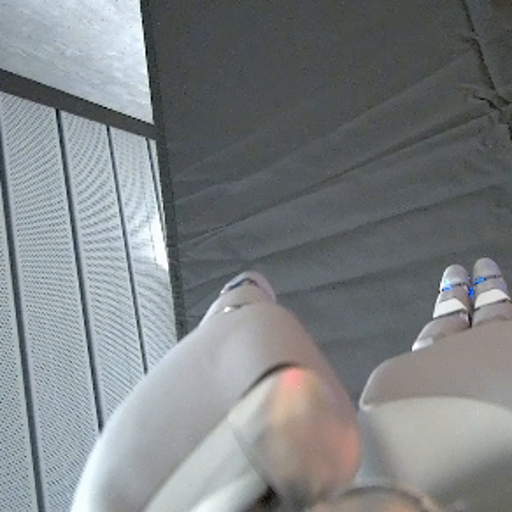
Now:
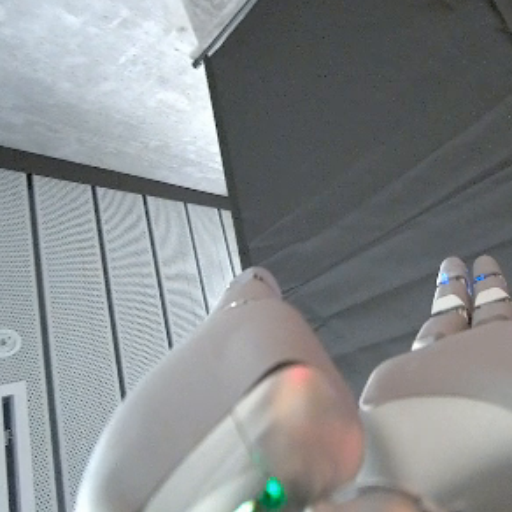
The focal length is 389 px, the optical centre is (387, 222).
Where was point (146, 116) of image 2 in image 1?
[62, 18]
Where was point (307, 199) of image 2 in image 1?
[241, 137]
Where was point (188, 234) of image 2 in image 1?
[109, 160]
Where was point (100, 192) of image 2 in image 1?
[3, 98]
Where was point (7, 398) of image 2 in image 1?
out of view
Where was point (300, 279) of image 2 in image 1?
[226, 220]
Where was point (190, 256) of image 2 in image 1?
[109, 184]
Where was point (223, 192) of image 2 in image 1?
[149, 118]
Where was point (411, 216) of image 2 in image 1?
[345, 168]
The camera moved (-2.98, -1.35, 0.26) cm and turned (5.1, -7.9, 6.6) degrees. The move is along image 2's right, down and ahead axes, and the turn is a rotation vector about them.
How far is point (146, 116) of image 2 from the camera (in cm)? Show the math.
Match in image 1: (62, 18)
Lens distortion: small, but non-square pixels can throw off triangulation
Estimated depth ≈ 135.8 cm
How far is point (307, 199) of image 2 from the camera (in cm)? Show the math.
Match in image 1: (241, 137)
Lens distortion: small, but non-square pixels can throw off triangulation
Estimated depth ≈ 90.3 cm
